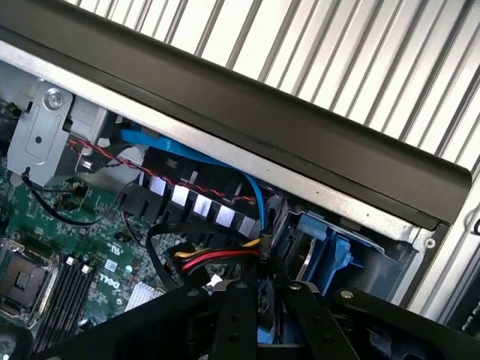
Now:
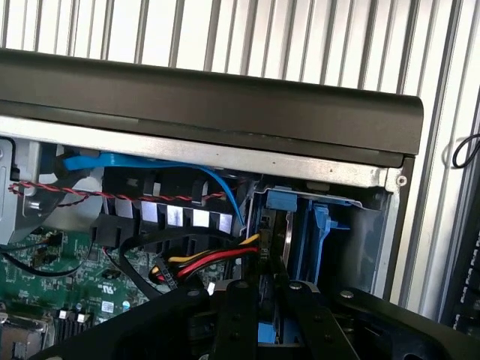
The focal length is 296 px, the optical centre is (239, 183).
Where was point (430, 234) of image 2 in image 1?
[431, 288]
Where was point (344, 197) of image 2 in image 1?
[370, 240]
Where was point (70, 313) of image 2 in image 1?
[77, 262]
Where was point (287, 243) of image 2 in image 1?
[305, 264]
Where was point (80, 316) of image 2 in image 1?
[85, 267]
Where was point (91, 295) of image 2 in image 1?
[98, 251]
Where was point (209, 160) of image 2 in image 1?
[256, 172]
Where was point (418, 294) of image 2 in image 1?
hidden
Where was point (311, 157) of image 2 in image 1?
[353, 198]
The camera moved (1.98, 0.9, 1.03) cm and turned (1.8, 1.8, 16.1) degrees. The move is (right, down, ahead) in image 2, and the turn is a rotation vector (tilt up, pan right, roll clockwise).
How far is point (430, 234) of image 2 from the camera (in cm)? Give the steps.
In image 1: (431, 288)
Lens distortion: small
Without the rotation = (431, 288) rotated by (-1.8, -1.8, -16.1) degrees = (442, 240)
Disparity in x = 442 - 430 = 12 px
Pixels from centre = 442 - 239 = 203 px
Depth = (focal length × move right - pixels from centre × move ahead) / disparity = (296 × 1.98 - 203 × 1.03) / 12 = (586.08 - 209.09) / 12 = 376.99 / 12 = 31.4 cm
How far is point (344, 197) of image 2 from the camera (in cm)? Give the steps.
In image 1: (370, 240)
Lens distortion: small
Without the rotation = (370, 240) rotated by (-1.8, -1.8, -16.1) degrees = (371, 212)
Disparity in x = 371 - 344 = 27 px
Pixels from centre = 371 - 239 = 132 px
Depth = (focal length × move right - pixels from centre × move ahead) / disparity = (296 × 1.98 - 132 × 1.03) / 27 = (586.08 - 135.96) / 27 = 450.12 / 27 = 16.7 cm
